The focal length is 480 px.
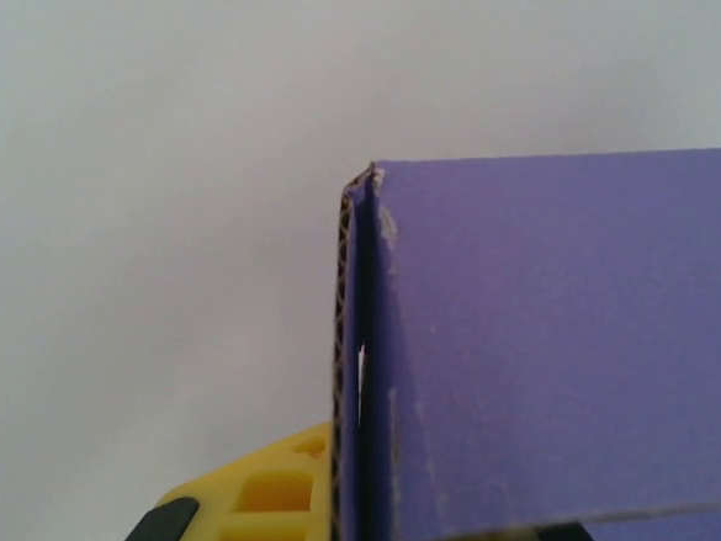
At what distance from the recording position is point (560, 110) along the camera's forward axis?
20.0 centimetres

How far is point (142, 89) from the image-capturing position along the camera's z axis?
219 mm

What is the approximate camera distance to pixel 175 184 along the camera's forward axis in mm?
215

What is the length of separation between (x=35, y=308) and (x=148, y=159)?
86 millimetres

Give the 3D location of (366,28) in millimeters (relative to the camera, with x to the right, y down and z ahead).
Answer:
(3, -106, 211)

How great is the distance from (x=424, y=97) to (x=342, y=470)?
6.81 inches

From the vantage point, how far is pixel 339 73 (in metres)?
0.211

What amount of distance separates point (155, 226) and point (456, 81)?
146 millimetres

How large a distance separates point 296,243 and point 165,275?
0.061 metres

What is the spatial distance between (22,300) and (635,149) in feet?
0.905

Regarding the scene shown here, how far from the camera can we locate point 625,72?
0.199m

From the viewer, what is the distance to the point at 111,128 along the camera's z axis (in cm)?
22.0

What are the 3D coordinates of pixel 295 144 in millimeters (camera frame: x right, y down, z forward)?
(-29, -55, 211)

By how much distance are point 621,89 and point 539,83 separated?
0.110ft

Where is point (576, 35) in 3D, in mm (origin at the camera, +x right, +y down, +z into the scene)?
(91, -99, 202)

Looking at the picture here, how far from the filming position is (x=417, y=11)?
0.686ft

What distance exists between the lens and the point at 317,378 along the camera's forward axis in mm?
203

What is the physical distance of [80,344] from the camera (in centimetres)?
21.5
